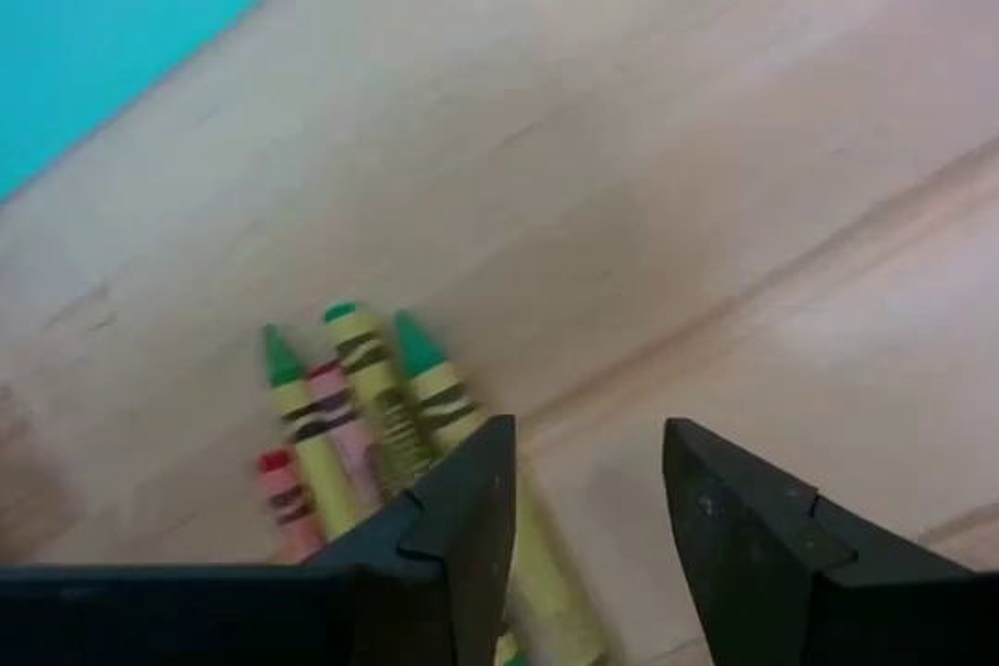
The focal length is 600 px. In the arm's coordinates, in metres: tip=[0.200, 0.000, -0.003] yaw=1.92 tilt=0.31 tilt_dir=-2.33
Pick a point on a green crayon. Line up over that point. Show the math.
Green crayon: at (448, 409)
Spot straight below the gripper: (596, 430)
Gap right in the picture ≈ -0.029 m
Gap up in the picture ≈ 0.004 m
Picture right, in the arm's axes = (cos(yaw), sin(yaw)) = (cos(1.92), sin(1.92)) = (-0.342, 0.940)
Picture up, in the arm's axes = (-sin(yaw), cos(yaw)) = (-0.940, -0.342)
Move = gap right · picture right + gap up · picture up = -0.029 · (-0.342, 0.940) + 0.004 · (-0.940, -0.342) = (0.006, -0.029) m
New position = tip + move = (0.200, 0.000) + (0.006, -0.029) = (0.206, -0.029) m
Length of the move = √(0.006² + (-0.029)²) = 0.030 m
Lined up before moving (within 0.02 m)? 0.030 ≥ 0.02, so no
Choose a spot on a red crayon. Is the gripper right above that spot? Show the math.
Red crayon: at (283, 491)
Spot straight below the gripper: (596, 430)
Gap right in the picture ≈ -0.067 m
Gap up in the picture ≈ -0.015 m
Picture right, in the arm's axes = (cos(yaw), sin(yaw)) = (cos(1.92), sin(1.92)) = (-0.342, 0.940)
Picture up, in the arm's axes = (-sin(yaw), cos(yaw)) = (-0.940, -0.342)
Move = gap right · picture right + gap up · picture up = -0.067 · (-0.342, 0.940) + (-0.015) · (-0.940, -0.342) = (0.037, -0.058) m
New position = tip + move = (0.200, 0.000) + (0.037, -0.058) = (0.237, -0.058) m
Length of the move = √(0.037² + (-0.058)²) = 0.069 m
Lined up (within 0.02 m)? 0.069 ≥ 0.02, so no
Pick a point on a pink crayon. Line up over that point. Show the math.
Pink crayon: at (345, 428)
Spot straight below the gripper: (596, 430)
Gap right in the picture ≈ -0.053 m
Gap up in the picture ≈ -0.001 m
Picture right, in the arm's axes = (cos(yaw), sin(yaw)) = (cos(1.92), sin(1.92)) = (-0.342, 0.940)
Picture up, in the arm's axes = (-sin(yaw), cos(yaw)) = (-0.940, -0.342)
Move = gap right · picture right + gap up · picture up = -0.053 · (-0.342, 0.940) + (-0.001) · (-0.940, -0.342) = (0.019, -0.049) m
New position = tip + move = (0.200, 0.000) + (0.019, -0.049) = (0.219, -0.049) m
Length of the move = √(0.019² + (-0.049)²) = 0.053 m
Lined up before moving (within 0.02 m)? 0.053 ≥ 0.02, so no
